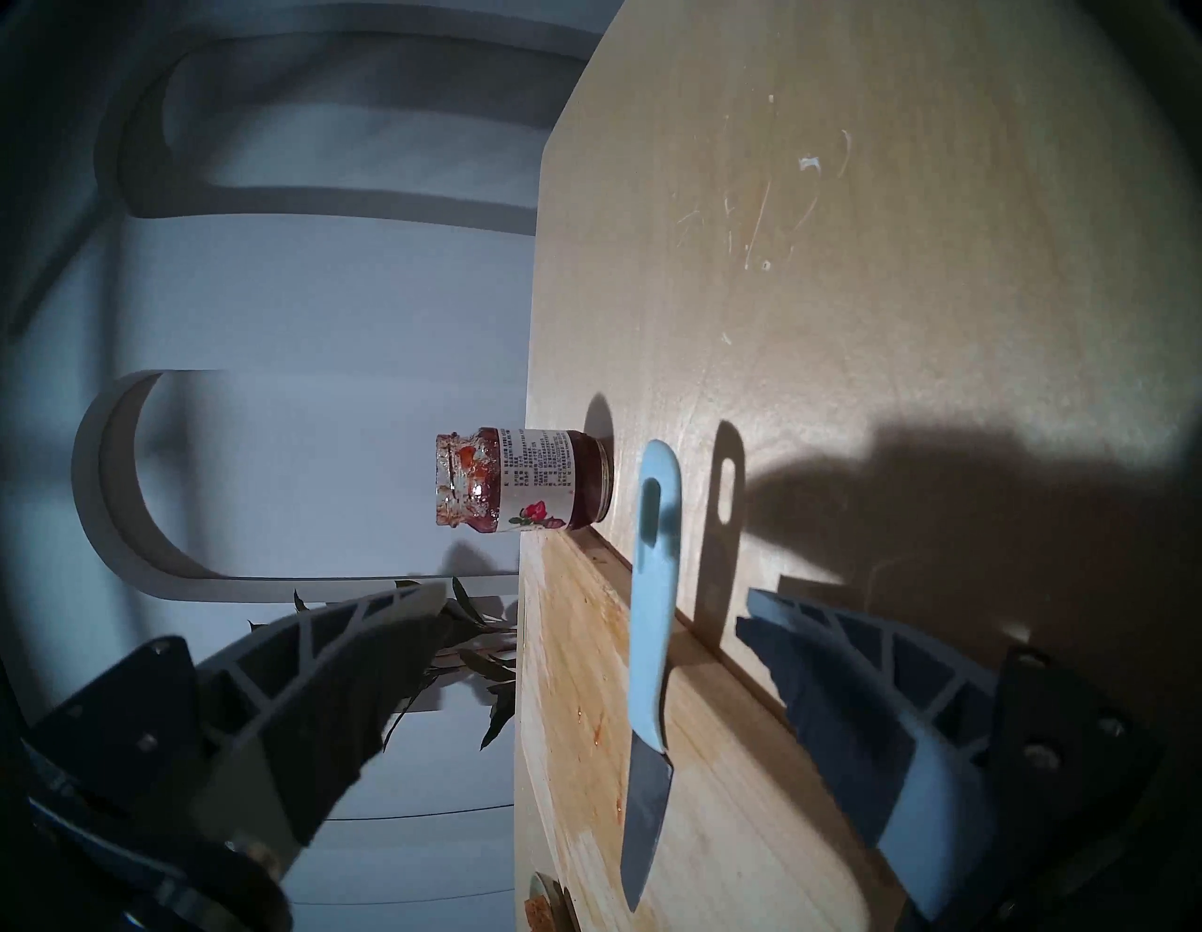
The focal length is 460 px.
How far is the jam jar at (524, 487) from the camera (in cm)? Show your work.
Physical size ≈ 5.3 cm
Opposite edges: (524, 430), (524, 530)
Size in pixels = 530 - 430 = 100 px
Depth = focal length * physical size / size in pixels = 460 * 5.3 / 100 = 24.4 cm
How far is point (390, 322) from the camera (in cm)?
143.2
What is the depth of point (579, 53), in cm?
152.0
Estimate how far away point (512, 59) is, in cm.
151.9
